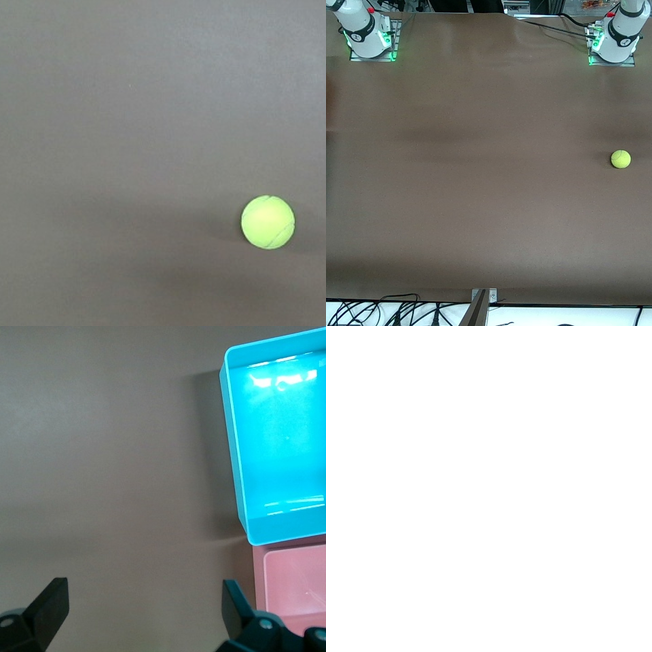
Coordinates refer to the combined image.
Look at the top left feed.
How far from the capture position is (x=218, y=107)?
1.849 feet

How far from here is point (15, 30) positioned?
0.596 metres

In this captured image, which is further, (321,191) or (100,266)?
(100,266)

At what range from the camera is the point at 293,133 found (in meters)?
0.551

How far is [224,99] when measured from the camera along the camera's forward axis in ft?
1.841

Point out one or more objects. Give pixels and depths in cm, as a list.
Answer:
- ball [267, 222]: 52.1 cm

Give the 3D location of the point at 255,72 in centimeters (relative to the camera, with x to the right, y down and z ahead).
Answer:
(11.5, -11.3, 55.1)

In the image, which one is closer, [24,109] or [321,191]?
[321,191]

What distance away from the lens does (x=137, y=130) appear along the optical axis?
58.5cm

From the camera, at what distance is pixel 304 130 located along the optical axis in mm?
548

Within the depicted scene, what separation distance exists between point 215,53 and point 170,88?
0.233 feet

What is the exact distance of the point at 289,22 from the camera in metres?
0.537

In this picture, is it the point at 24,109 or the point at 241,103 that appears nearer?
the point at 241,103

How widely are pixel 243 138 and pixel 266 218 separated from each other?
4.27 inches

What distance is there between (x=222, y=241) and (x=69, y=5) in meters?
0.355

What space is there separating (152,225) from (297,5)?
0.334 metres

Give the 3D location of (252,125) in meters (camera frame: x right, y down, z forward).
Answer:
(0.114, -0.048, 0.559)

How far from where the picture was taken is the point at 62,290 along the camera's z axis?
0.626m
